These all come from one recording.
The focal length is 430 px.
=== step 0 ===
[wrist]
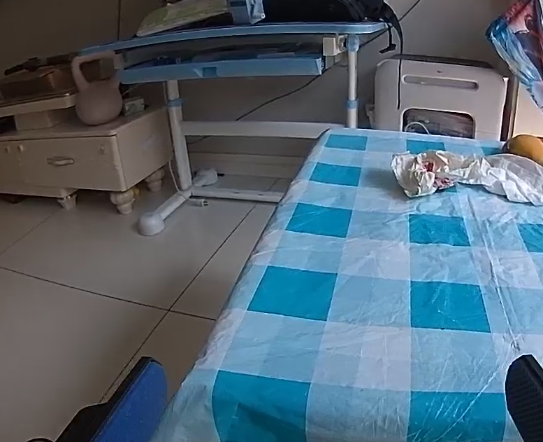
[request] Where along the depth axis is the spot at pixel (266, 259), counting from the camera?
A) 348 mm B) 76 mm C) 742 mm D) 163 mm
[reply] A) 348 mm
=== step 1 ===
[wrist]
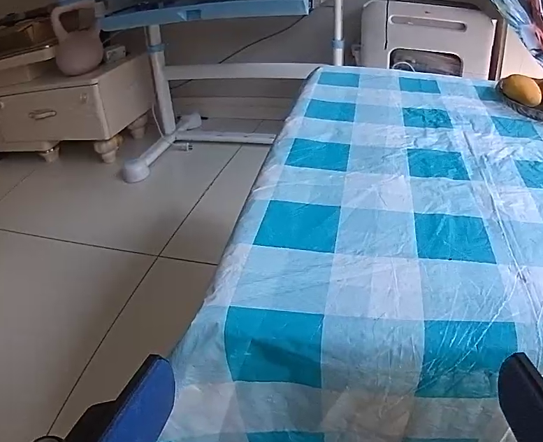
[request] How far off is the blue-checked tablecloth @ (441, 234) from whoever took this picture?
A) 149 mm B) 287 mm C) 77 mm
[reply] B) 287 mm
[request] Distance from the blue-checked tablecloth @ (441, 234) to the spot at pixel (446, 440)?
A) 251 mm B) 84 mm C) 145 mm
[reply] C) 145 mm
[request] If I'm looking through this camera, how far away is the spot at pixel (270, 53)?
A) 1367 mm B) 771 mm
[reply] A) 1367 mm
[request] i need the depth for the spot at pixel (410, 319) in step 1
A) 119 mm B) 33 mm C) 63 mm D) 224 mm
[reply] D) 224 mm
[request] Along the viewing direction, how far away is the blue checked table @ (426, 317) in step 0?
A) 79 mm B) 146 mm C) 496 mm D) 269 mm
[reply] D) 269 mm
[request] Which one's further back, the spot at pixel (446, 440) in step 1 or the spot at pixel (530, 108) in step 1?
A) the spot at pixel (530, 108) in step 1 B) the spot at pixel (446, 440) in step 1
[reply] A) the spot at pixel (530, 108) in step 1
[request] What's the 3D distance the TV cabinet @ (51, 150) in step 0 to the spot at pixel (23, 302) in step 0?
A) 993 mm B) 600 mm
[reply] B) 600 mm
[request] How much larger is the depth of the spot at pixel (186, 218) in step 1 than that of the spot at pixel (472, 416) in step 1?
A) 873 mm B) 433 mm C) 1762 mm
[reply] A) 873 mm
